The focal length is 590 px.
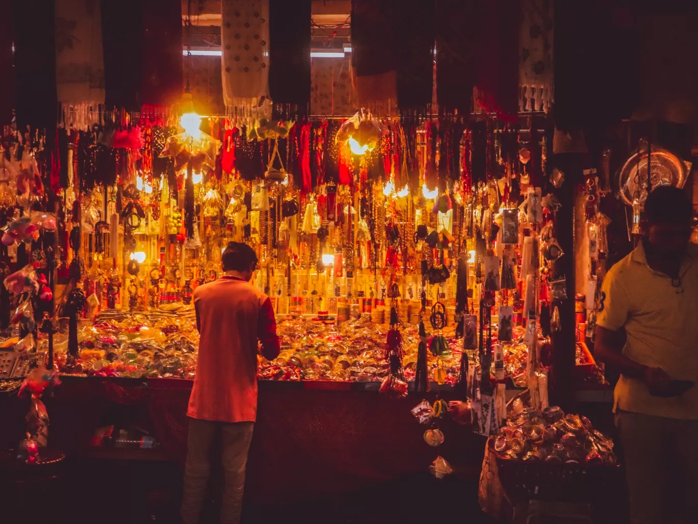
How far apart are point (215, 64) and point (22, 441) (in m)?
2.52

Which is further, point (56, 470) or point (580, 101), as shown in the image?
point (56, 470)

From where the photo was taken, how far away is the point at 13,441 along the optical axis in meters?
3.64

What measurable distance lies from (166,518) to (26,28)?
2679 mm

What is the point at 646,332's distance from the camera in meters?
2.39

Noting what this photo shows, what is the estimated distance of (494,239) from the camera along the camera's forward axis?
3.42 metres

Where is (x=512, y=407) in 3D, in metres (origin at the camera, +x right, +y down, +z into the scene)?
(0.92, 0.82, 3.33)

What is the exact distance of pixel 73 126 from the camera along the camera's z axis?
303cm

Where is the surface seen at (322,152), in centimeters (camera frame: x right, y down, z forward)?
(-18, -72, 388)

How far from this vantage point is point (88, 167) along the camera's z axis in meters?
3.88

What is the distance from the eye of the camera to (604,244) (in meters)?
3.35

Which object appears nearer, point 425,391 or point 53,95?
point 53,95

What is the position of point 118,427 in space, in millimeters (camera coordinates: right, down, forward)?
(-1448, 1039, 3721)

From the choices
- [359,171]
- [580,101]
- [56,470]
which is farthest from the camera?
[359,171]

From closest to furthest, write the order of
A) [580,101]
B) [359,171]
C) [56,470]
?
[580,101] < [56,470] < [359,171]

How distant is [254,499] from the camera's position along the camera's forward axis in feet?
11.4

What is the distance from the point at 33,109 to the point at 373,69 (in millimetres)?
1626

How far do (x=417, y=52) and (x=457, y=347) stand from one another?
242cm

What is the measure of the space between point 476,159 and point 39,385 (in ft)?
9.10

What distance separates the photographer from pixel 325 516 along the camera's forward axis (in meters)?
3.47

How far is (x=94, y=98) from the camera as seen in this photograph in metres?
2.87

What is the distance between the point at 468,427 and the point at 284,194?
2.30 meters

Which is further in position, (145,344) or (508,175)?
(145,344)
